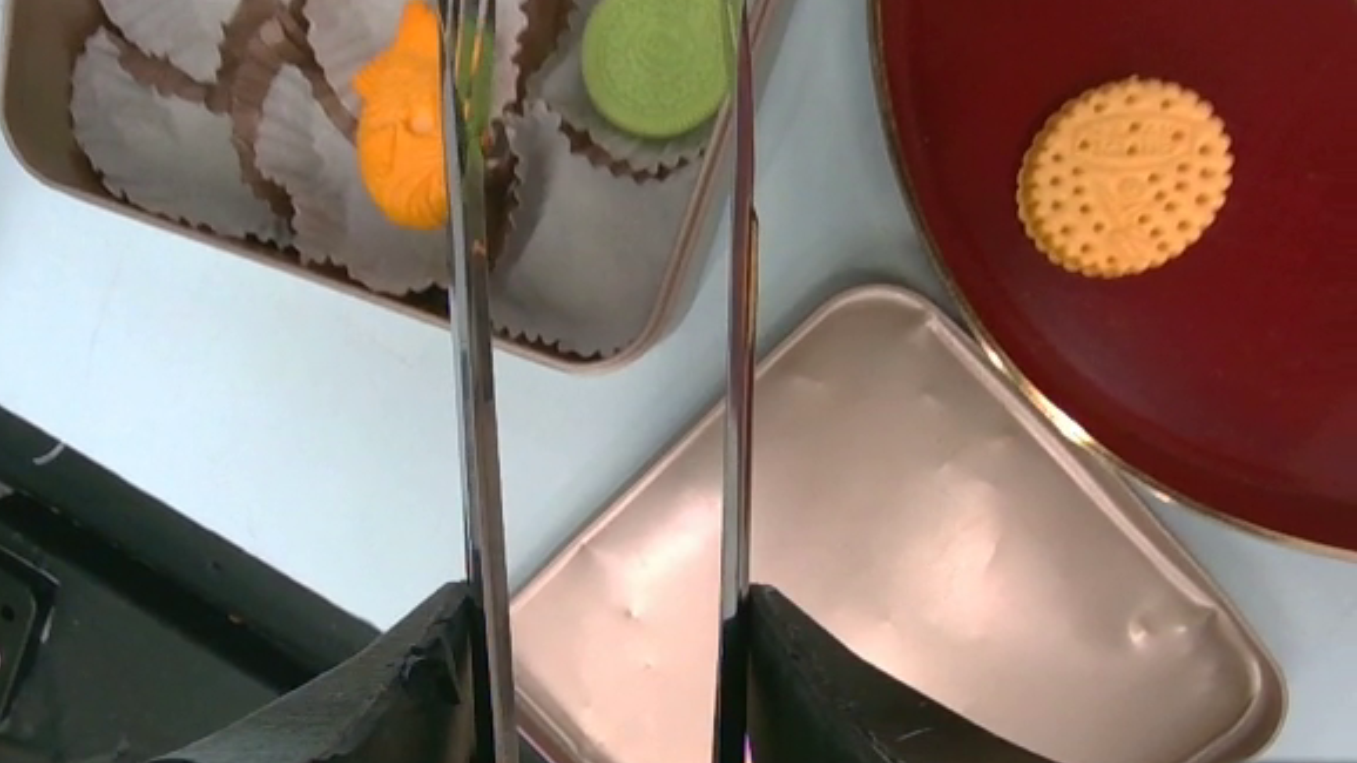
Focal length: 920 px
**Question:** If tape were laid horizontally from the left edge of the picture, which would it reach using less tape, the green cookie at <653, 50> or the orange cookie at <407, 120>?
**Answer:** The orange cookie.

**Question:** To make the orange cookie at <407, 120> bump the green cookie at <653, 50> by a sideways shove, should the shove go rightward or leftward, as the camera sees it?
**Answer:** Rightward.

